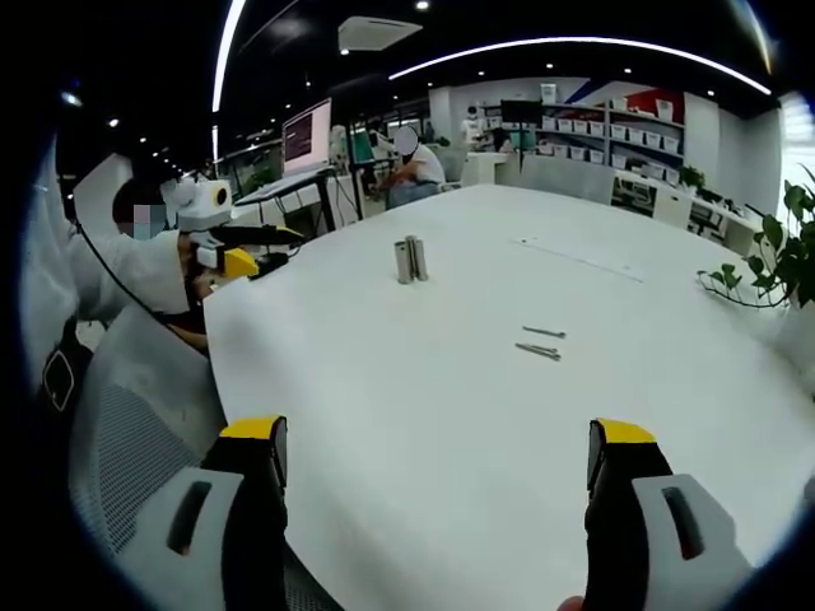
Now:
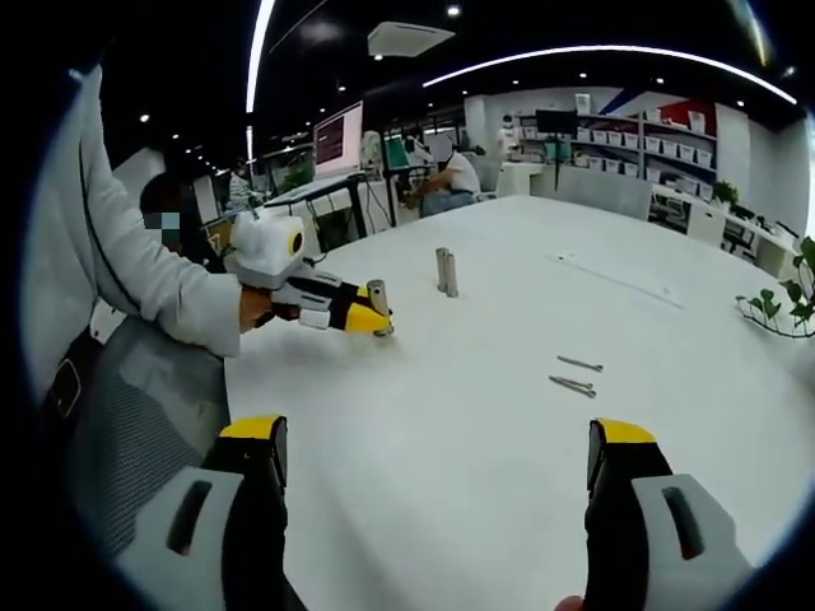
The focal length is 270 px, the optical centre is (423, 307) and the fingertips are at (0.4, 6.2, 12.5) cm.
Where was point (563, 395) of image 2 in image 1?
[529, 361]
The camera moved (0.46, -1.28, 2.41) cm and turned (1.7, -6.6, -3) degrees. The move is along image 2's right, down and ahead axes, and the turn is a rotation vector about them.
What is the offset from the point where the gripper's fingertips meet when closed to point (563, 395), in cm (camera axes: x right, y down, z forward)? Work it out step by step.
Same point in image 1: (529, 361)
Lens distortion: too large to triangulate
Depth by eye ≈ 21.8 cm
Right of the camera ≈ 13.0 cm
Down from the camera ≈ 8.3 cm
Offset = (right, down, depth) - fingertips = (13.0, 8.3, 21.8) - (0.4, 6.2, 12.5) = (12.6, 2.1, 9.3) cm
Between the fingers? no
